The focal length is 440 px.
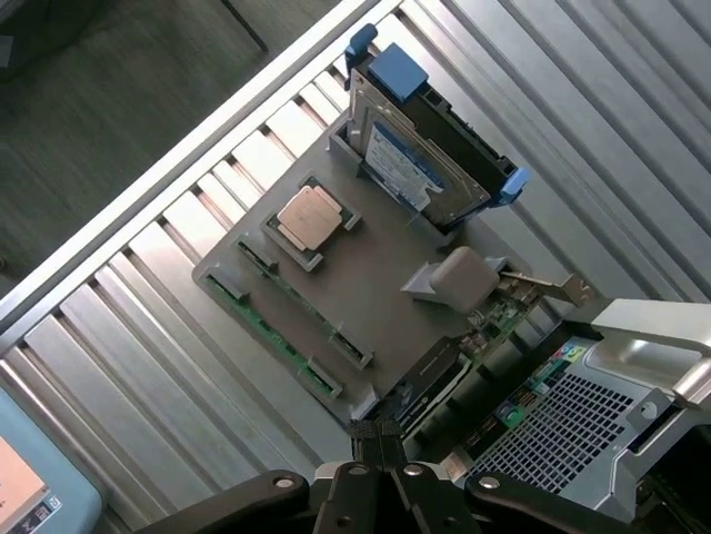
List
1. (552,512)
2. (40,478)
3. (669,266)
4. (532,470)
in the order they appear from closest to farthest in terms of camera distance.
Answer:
(552,512), (532,470), (40,478), (669,266)

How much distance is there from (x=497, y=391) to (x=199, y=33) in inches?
51.76

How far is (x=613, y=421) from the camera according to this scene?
25.0 cm

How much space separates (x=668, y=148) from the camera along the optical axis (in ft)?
1.30

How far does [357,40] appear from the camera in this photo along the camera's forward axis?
21.9 centimetres

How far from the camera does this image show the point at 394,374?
1.214 ft

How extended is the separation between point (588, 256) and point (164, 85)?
1249 mm

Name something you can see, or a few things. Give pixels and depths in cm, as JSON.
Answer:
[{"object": "ram stick", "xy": [279, 339], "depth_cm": 35.9}, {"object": "square silver processor", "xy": [309, 217], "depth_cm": 36.0}, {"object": "tray", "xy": [367, 279], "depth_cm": 37.3}]

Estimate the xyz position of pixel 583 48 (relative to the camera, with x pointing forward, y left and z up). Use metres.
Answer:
(0.396, -0.210, 0.205)

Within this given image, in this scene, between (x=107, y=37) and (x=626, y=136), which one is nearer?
(x=626, y=136)

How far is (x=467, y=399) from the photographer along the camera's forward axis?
0.38 m

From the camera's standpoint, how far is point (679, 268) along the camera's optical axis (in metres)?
0.39

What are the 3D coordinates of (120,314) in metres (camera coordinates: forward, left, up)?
(0.376, 0.203, -0.036)

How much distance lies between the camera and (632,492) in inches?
8.71

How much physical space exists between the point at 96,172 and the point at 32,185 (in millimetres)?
181

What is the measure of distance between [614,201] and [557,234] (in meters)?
0.06

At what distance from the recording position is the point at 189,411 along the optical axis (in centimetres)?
37.3

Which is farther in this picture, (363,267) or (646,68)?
(646,68)
